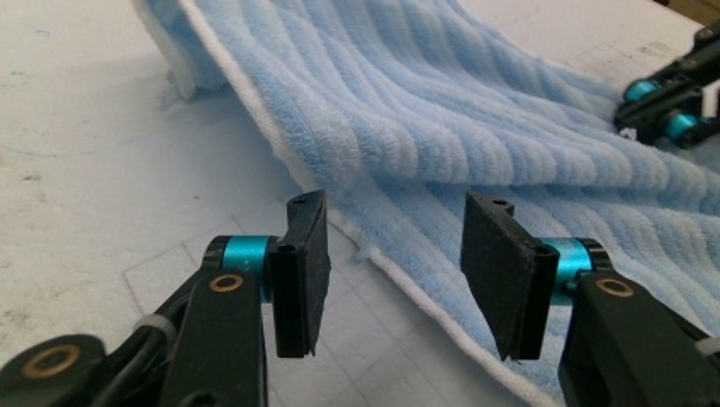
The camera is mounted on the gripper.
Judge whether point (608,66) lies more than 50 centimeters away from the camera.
no
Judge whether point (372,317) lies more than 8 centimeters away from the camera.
yes
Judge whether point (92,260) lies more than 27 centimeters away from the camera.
no
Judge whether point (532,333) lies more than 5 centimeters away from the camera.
yes
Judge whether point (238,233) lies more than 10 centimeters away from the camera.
yes
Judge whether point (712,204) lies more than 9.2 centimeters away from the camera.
yes
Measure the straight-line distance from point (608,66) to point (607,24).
About 10.3 centimeters, straight-line.
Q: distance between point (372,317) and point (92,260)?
Around 9.3 centimeters, point to point.
